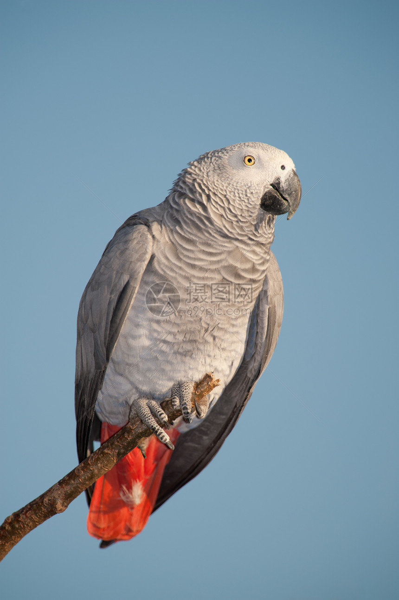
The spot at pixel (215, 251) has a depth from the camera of 14.7in.
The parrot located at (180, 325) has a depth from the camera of 14.8in.
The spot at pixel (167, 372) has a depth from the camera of 15.2in.
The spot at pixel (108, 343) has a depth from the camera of 15.2in.
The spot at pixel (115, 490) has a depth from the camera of 16.9in.
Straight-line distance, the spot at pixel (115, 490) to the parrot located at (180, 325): 6.2in.
